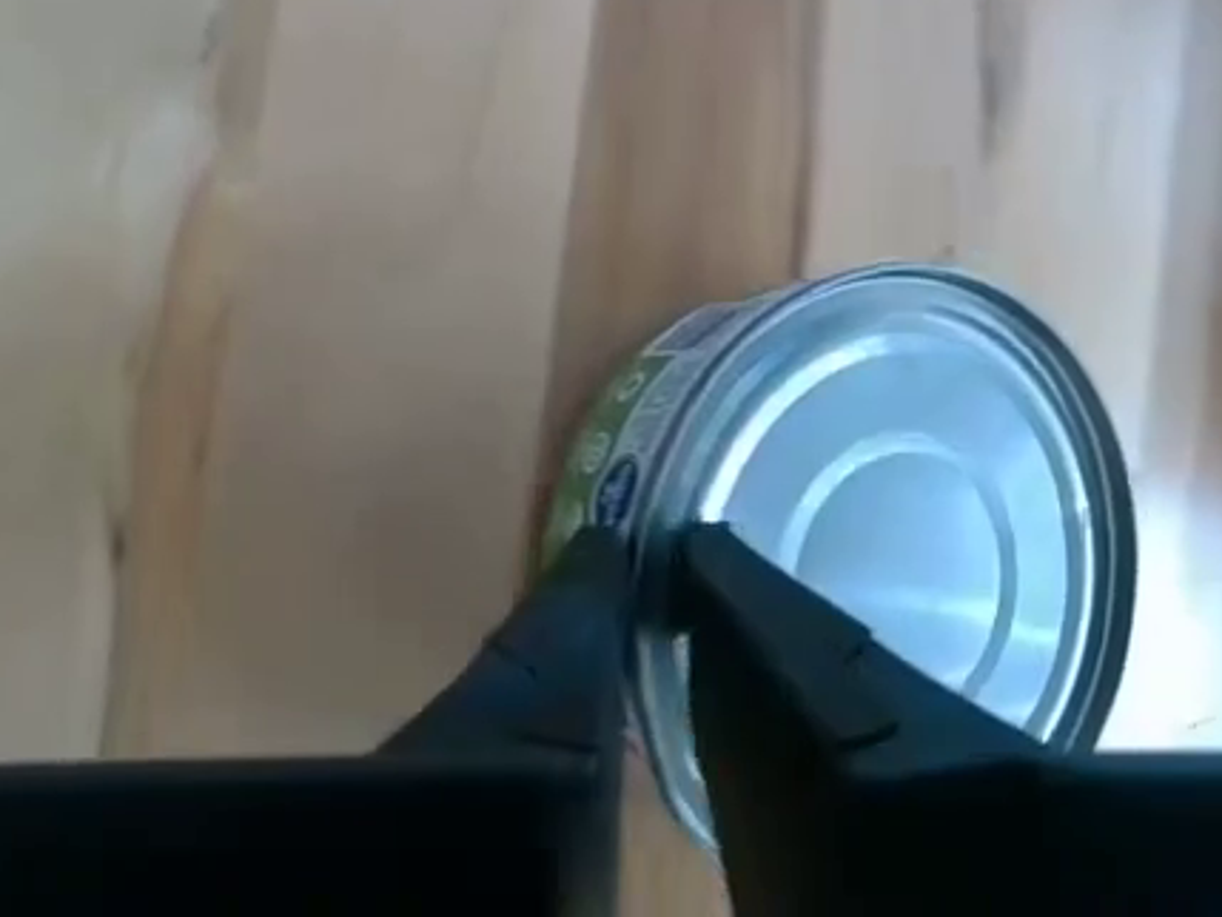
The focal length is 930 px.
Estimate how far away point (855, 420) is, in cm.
11.9
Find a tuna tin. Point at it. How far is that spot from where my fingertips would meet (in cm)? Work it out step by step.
Where the fingertips would meet: pixel (668, 562), depth ≈ 10.9 cm
Tuna tin: pixel (858, 414), depth ≈ 11.9 cm
Forward = object depth − fingertip depth = 11.9 − 10.9 = 1.0 cm
Right of the fingertips ≈ 2.5 cm
Down from the fingertips ≈ -1.7 cm
Straight-line distance = √(forward² + right² + down²) = √(1.0² + 2.5² + (-1.7)²) = 3.2 cm
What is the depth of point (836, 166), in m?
0.148
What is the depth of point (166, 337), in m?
0.111
